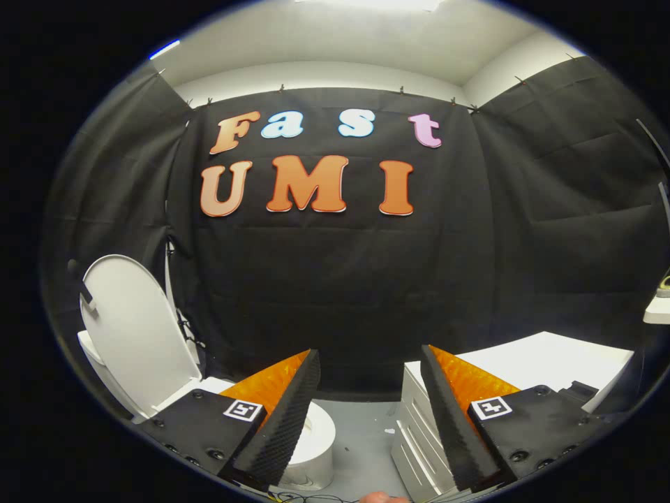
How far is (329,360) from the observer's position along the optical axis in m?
1.135

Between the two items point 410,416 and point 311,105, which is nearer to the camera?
point 410,416

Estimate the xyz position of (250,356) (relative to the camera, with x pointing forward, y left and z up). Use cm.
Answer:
(120.5, 54.6, -72.1)

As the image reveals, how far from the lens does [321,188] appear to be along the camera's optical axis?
3.664 feet

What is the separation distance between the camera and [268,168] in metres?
1.152

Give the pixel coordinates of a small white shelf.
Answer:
[667, 314]

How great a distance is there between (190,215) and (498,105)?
2.184m

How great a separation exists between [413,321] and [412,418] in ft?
2.537

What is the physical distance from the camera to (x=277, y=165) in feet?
3.754

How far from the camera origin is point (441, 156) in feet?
3.625

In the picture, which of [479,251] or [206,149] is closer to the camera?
[479,251]

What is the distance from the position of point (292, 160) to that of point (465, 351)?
62.29 inches

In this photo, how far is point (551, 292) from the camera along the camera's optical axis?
2.315ft

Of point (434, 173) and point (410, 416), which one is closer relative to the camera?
point (410, 416)

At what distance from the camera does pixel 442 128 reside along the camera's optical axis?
1.123 metres

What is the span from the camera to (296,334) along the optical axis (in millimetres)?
1148

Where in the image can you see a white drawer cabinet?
(418, 432)

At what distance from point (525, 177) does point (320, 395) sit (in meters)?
1.900

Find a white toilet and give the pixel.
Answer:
(314,437)

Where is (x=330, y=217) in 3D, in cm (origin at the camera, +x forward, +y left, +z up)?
(111.3, 2.5, 19.0)
